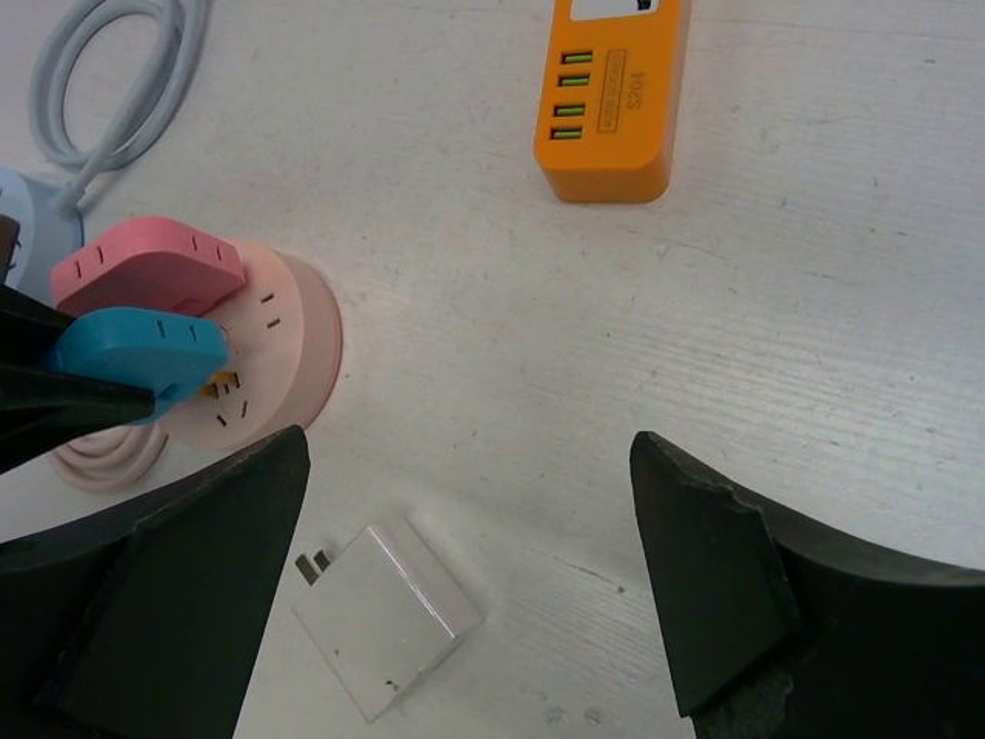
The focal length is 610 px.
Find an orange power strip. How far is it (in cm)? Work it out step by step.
Pixel: (604, 147)
Edges: (544, 90), (677, 106)
Size in the image = sqrt((677 - 544)**2 + (106 - 90)**2) = 134 px
Real size ~ 5.1 cm
Depth = focal length * real size / size in the image = 610 * 5.1 / 134 = 23.2 cm
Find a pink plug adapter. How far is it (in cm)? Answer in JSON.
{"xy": [151, 262], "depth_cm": 23.2}
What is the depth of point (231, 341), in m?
0.275
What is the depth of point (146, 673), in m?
0.082
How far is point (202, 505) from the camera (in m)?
0.097
